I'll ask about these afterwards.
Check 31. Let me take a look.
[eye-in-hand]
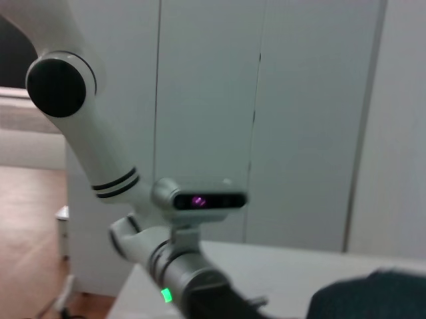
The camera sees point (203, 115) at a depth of 140 cm.
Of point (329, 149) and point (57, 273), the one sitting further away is point (57, 273).
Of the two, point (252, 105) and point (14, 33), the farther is point (14, 33).
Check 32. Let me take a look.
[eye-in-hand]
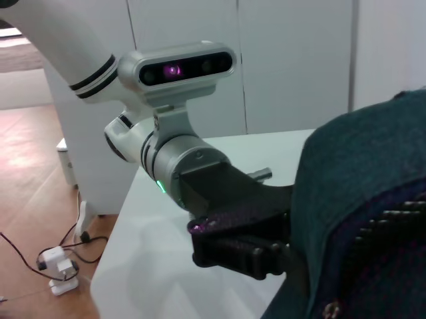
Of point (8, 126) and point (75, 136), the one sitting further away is point (8, 126).
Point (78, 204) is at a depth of 190 cm.
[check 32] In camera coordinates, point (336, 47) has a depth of 126 cm.
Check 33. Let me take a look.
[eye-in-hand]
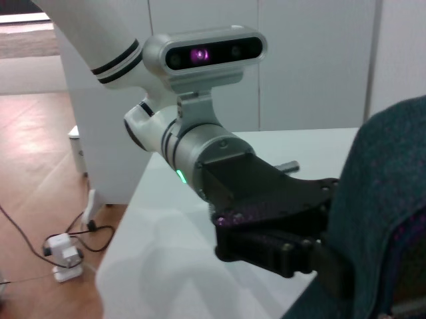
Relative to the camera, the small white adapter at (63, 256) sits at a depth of 135 cm.
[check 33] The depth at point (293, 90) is 133 cm.
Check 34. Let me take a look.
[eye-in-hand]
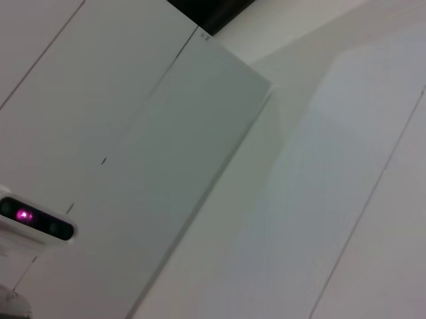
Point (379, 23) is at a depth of 105 cm.
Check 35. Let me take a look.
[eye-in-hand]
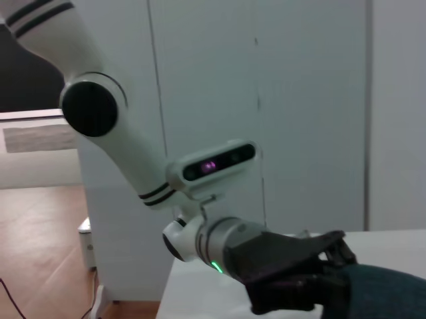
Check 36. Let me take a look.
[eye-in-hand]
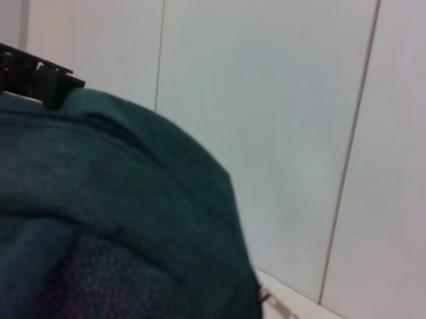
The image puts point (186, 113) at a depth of 60 cm.
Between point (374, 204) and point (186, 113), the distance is 31 cm.
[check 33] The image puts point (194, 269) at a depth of 41 cm.
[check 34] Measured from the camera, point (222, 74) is 146 cm away.
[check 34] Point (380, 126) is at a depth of 79 cm.
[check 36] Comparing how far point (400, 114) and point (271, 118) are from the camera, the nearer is point (400, 114).
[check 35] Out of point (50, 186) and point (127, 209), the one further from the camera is point (50, 186).
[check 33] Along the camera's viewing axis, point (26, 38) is 511 cm out.
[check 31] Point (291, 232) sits 143 cm from the camera.
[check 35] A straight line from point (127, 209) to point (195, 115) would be 48 cm long.
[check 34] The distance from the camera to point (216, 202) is 126 cm.
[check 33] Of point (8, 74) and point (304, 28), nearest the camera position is point (304, 28).
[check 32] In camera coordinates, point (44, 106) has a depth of 324 cm.
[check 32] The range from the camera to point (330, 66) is 129 cm.
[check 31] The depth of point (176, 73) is 138 cm.
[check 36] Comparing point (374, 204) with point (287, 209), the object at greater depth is point (287, 209).
